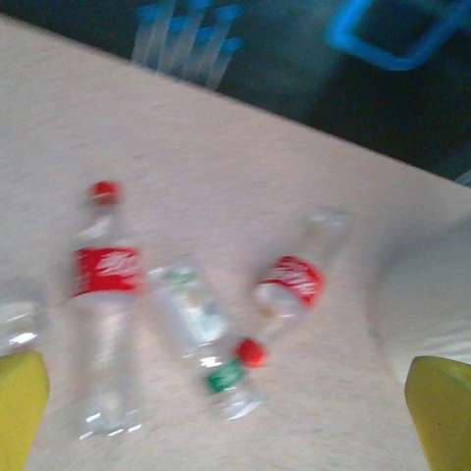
Tell me if the small bottle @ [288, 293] is on the left or right side of the fingertips as seen in the image. right
If only the red cap @ [251, 352] can move, must it move right to line up with the gripper? no
